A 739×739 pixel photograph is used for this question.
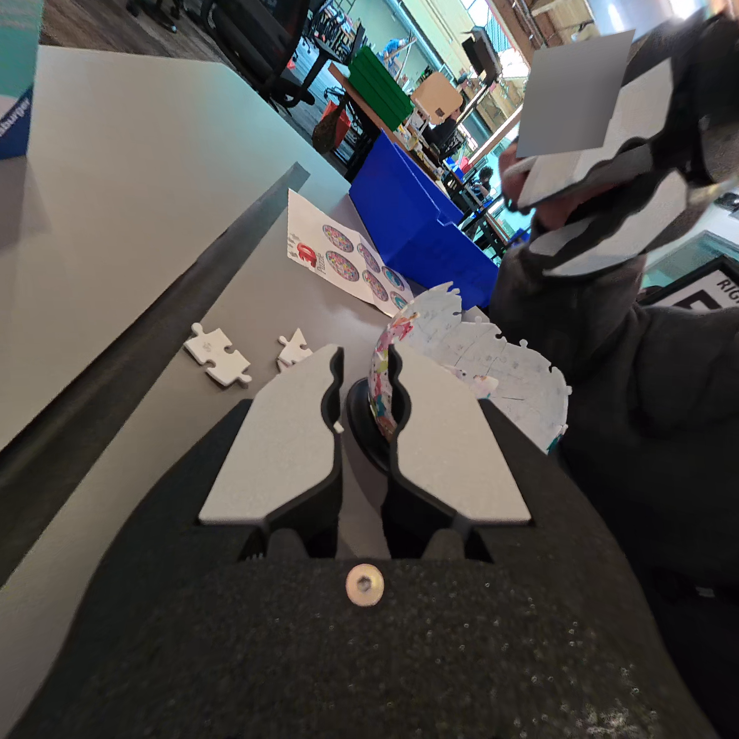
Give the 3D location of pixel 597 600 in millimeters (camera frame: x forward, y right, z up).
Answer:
(51, 37, -38)

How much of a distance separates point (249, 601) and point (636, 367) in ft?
1.361

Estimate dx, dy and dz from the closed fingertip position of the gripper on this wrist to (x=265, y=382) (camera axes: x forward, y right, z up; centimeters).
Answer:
(4.3, -6.1, -1.8)

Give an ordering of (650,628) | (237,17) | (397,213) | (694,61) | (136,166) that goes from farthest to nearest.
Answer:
1. (237,17)
2. (397,213)
3. (136,166)
4. (694,61)
5. (650,628)

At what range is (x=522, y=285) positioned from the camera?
31.5 cm

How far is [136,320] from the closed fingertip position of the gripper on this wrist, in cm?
11.6

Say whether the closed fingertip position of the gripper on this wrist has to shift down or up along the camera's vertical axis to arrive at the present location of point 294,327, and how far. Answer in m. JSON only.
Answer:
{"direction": "up", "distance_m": 0.022}

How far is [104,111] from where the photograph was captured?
0.223 m

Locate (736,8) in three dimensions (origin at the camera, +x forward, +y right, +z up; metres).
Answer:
(2.401, 2.842, 2.798)

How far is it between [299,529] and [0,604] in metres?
0.090

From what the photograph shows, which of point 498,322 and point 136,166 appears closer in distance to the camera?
point 136,166

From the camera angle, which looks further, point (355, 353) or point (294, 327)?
point (355, 353)

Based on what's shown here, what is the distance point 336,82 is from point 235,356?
6.485 metres

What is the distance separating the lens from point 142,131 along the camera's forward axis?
0.241 m

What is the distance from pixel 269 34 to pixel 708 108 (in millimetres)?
2165

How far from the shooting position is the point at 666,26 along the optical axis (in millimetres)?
137

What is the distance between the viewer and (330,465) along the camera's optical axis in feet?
0.240

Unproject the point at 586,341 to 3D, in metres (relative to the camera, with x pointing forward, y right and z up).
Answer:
(0.323, 0.226, 0.029)

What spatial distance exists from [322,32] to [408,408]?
6.886m

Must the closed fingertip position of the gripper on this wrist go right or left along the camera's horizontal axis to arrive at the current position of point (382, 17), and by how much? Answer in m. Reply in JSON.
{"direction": "right", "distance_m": 0.204}

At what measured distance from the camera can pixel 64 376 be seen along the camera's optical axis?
12.1 cm

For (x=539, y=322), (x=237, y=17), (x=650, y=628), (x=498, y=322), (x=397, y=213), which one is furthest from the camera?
(x=237, y=17)

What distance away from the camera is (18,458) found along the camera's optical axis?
10.1 centimetres

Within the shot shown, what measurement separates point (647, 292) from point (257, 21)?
6.927 feet

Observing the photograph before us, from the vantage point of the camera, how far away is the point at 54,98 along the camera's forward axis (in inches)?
7.73

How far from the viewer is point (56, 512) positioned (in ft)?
0.328

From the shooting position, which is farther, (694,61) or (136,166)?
(136,166)
